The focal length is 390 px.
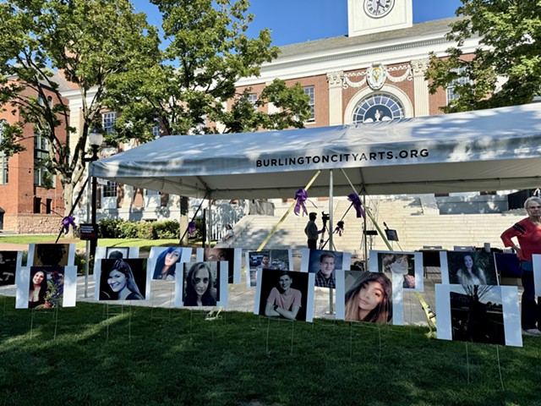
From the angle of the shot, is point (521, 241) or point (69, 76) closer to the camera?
point (521, 241)

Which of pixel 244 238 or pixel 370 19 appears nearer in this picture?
pixel 244 238

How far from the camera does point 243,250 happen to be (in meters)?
15.6

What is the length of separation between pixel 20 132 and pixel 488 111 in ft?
79.6

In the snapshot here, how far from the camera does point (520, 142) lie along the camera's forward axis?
4.88m

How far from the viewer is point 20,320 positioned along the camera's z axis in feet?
19.7

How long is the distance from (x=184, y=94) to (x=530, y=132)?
15185mm

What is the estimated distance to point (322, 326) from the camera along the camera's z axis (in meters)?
5.68

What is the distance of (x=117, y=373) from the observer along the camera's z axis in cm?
393

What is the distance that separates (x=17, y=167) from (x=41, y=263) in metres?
39.1

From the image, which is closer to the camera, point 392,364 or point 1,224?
point 392,364

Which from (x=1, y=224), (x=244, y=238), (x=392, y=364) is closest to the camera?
(x=392, y=364)

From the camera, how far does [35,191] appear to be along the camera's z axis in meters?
40.3

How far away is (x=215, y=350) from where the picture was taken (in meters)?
4.63

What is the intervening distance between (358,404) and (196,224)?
19.9 m

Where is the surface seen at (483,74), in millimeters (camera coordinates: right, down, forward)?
(7666, -4630, 13883)

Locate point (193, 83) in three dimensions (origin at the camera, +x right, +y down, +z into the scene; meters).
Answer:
(-3.83, -5.93, 19.16)

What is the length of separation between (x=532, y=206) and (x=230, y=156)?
173 inches

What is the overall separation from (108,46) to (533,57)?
61.7 ft

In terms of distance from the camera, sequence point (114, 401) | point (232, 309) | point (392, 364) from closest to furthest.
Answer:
point (114, 401), point (392, 364), point (232, 309)

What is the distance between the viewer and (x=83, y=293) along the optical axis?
8633 millimetres

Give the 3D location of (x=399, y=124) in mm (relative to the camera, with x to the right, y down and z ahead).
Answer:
(2361, -1432, 7078)

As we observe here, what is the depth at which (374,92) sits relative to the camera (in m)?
27.9
